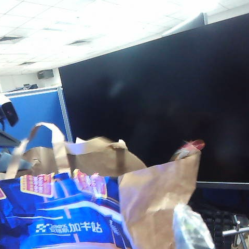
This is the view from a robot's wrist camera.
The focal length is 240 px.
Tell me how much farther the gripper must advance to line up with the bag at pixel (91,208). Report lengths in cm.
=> 18.1
